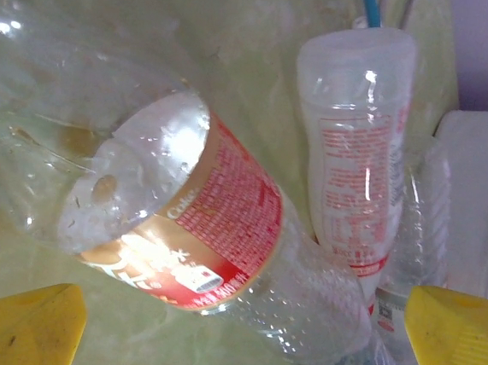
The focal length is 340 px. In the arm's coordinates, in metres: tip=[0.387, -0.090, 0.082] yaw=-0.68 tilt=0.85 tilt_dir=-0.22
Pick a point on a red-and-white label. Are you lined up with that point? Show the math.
Red-and-white label: pixel (198, 228)
Spot straight below the gripper: (223, 271)
Error right in the picture ≈ -0.008 m
Error up in the picture ≈ 0.015 m
Picture right, in the arm's axes = (cos(yaw), sin(yaw)) = (cos(-0.68), sin(-0.68)) = (0.778, -0.629)
Picture up, in the arm's axes = (-sin(yaw), cos(yaw)) = (0.629, 0.778)
Move = error right * picture right + error up * picture up = -0.008 * (0.778, -0.629) + 0.015 * (0.629, 0.778) = (0.003, 0.017) m
Target = tip + move = (0.387, -0.090) + (0.003, 0.017) = (0.390, -0.073) m
Distance to move = sqrt(0.003^2 + 0.017^2) = 0.017 m
Lined up (within 0.02 m)? 0.017 < 0.02, so yes
